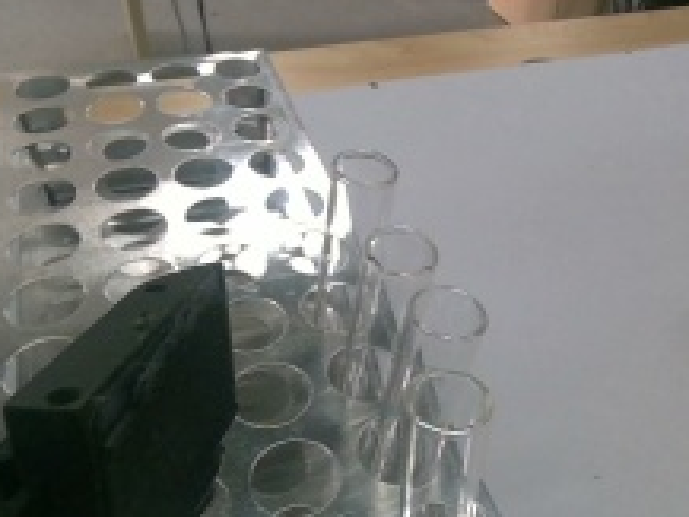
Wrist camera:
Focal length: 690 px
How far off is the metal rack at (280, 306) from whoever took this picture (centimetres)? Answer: 18.5 centimetres.
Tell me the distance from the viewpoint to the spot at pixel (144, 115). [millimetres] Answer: 257 millimetres.
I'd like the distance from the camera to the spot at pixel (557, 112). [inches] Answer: 16.4 inches.
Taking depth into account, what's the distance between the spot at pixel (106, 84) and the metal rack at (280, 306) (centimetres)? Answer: 13.9 centimetres.
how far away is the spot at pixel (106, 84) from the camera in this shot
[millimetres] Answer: 274 millimetres.
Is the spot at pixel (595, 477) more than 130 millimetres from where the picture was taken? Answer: Yep.
